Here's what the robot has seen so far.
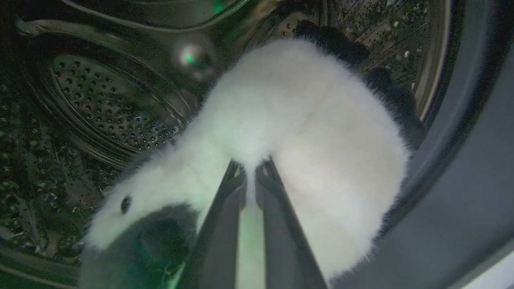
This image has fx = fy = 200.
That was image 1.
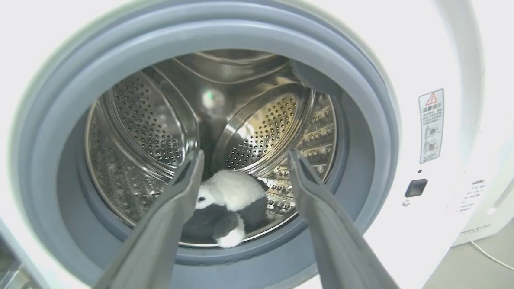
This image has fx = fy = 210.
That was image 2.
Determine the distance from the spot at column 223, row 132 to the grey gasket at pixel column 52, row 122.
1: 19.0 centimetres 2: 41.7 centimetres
2: 41.7 centimetres

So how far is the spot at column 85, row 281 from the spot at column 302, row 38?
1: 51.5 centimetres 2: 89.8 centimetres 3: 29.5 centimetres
3: 29.5 centimetres

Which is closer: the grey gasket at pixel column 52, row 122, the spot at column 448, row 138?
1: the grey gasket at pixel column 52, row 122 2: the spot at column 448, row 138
1: the grey gasket at pixel column 52, row 122

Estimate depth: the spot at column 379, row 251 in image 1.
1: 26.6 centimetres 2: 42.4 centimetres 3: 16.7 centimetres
3: 16.7 centimetres

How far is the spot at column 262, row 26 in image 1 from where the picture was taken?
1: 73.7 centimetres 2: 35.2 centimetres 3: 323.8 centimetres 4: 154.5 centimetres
2: 35.2 centimetres

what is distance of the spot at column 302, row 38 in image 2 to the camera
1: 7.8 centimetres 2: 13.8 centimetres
2: 13.8 centimetres

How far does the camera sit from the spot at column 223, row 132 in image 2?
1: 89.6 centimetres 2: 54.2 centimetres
2: 54.2 centimetres

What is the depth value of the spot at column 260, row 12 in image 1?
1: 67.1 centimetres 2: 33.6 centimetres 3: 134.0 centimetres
2: 33.6 centimetres

